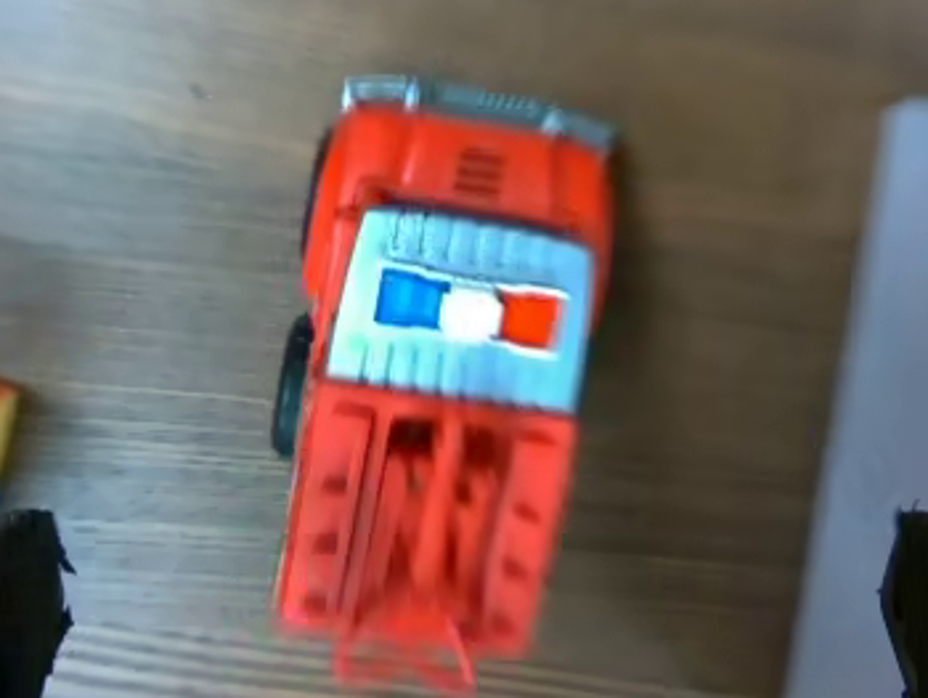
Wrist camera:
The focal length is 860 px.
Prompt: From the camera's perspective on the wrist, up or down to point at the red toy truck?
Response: up

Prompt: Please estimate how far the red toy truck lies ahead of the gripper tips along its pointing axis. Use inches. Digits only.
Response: 2

